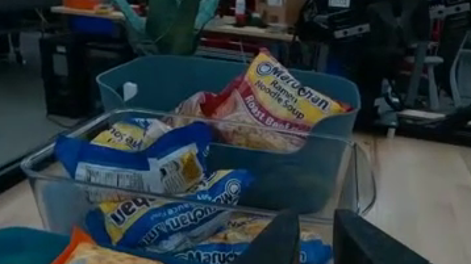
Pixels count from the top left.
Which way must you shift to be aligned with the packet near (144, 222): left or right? left
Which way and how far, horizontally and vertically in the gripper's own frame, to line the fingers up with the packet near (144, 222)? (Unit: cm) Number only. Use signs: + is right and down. -10.9, 8.9
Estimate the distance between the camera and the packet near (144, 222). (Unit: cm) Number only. 30.0
